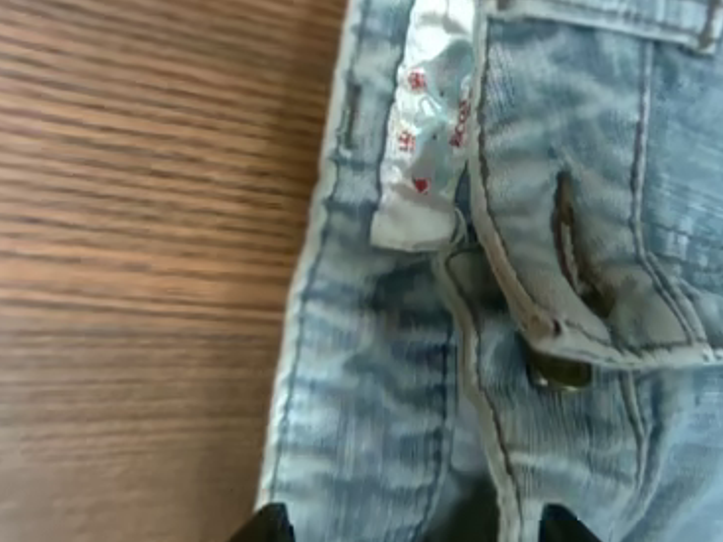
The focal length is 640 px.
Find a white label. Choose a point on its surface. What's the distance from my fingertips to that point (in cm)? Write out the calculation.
Where the fingertips would meet: pixel (415, 535), depth ≈ 9.5 cm
White label: pixel (432, 121), depth ≈ 11.7 cm
Ahead = object depth - fingertip depth = 11.7 - 9.5 = 2.2 cm
Right of the fingertips ≈ 0.3 cm
Down from the fingertips ≈ -6.8 cm
Total distance = √(ahead² + right² + down²) = √(2.2² + 0.3² + (-6.8)²) = 7.2 cm
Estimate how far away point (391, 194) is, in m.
0.120
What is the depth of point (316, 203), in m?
0.120
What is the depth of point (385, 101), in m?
0.116
